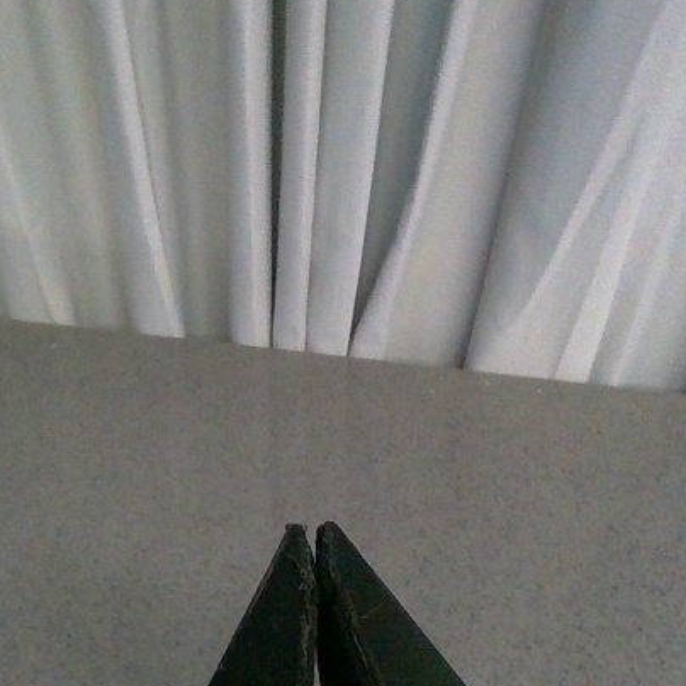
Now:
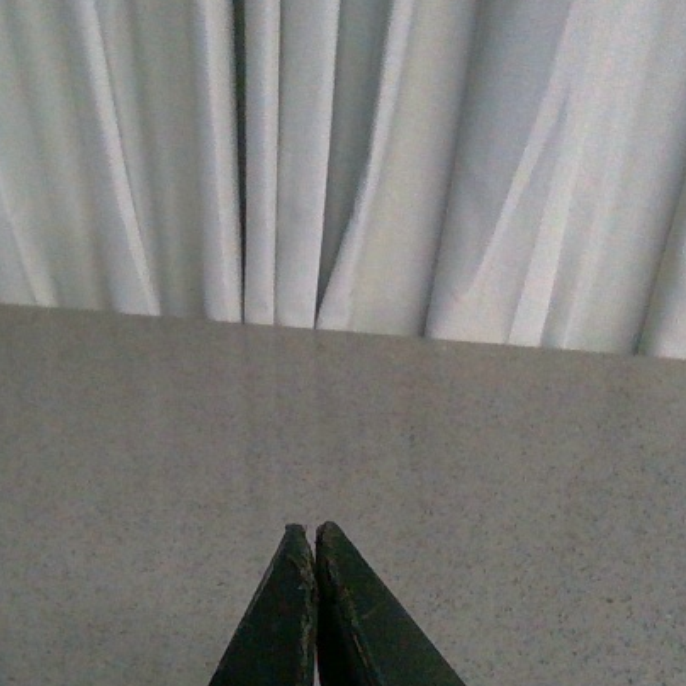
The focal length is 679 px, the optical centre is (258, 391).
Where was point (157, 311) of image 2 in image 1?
[180, 334]
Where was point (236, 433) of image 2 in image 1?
[270, 478]
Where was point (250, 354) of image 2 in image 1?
[280, 383]
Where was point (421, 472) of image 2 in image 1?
[471, 529]
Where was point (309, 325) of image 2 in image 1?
[342, 353]
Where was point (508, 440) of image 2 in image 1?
[562, 492]
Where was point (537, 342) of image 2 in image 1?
[586, 378]
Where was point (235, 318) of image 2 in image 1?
[263, 344]
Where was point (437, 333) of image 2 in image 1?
[478, 366]
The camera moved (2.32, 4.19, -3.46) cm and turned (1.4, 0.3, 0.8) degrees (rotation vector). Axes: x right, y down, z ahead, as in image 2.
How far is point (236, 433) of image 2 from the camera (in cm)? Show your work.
Match in image 1: (270, 478)
Lens distortion: small
Corrected for the turn = (270, 478) rotated by (-1.4, -0.3, -0.8) degrees = (268, 495)
Parallax in y = 495 − 433 = 62 px
Pixels from centre = 495 − 391 = 104 px
Depth = (focal length × move down − pixels from centre × move ahead) / parallax = (679 × 4.19 − 104 × (-3.46)) / 62 = (2845.01 − (-359.84)) / 62 = 3204.85 / 62 = 51.7 cm
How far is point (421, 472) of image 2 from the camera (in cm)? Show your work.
Match in image 1: (471, 529)
Lens distortion: small
Corrected for the turn = (471, 529) rotated by (-1.4, -0.3, -0.8) degrees = (470, 543)
Parallax in y = 543 − 472 = 71 px
Pixels from centre = 543 − 391 = 152 px
Depth = (focal length × move down − pixels from centre × move ahead) / parallax = (679 × 4.19 − 152 × (-3.46)) / 71 = (2845.01 − (-525.92)) / 71 = 3370.93 / 71 = 47.5 cm
